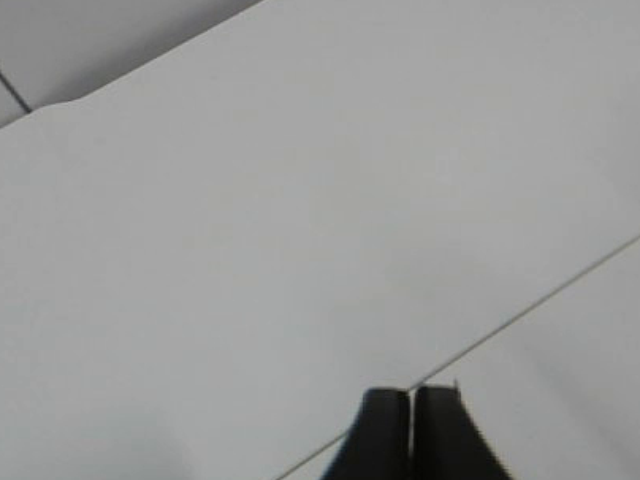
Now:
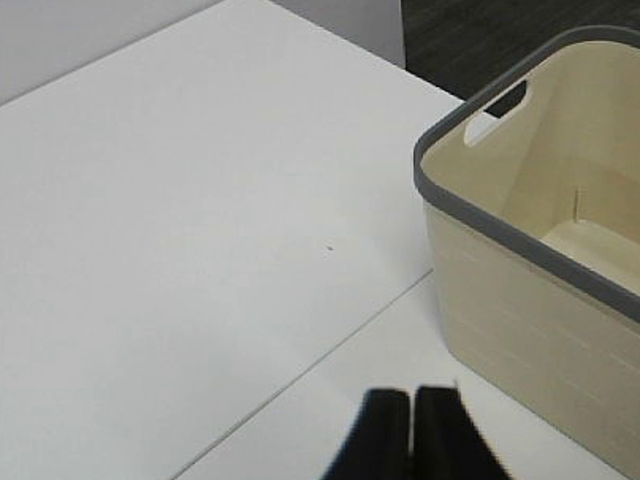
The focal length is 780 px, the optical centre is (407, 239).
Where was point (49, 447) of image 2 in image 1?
[402, 272]
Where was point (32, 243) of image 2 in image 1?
[372, 82]
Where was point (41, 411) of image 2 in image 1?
[393, 238]
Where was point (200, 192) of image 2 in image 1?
[532, 37]
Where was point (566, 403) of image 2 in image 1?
out of view
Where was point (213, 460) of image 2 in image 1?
[558, 303]
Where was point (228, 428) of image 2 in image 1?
[573, 274]
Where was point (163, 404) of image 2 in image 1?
[506, 245]
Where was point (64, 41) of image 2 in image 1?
out of view
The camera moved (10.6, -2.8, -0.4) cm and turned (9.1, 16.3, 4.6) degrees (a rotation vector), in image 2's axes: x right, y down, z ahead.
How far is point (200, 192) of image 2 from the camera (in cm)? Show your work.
Match in image 1: (532, 37)
Lens distortion: small
Without the rotation = (532, 37) rotated by (-9.1, -16.3, -4.6) degrees = (297, 166)
Parallax in x = 297 − 200 = 97 px
Pixels from centre = 297 − 407 = -110 px
Depth = (focal length × move right − pixels from centre × move ahead) / parallax = (780 × 10.6 − (-110) × (-0.4)) / 97 = (8268 − 44) / 97 = 8224 / 97 = 84.8 cm
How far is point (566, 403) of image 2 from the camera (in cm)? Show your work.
Match in image 1: out of view, so can't triangulate
Estimated depth ≈ 58.2 cm
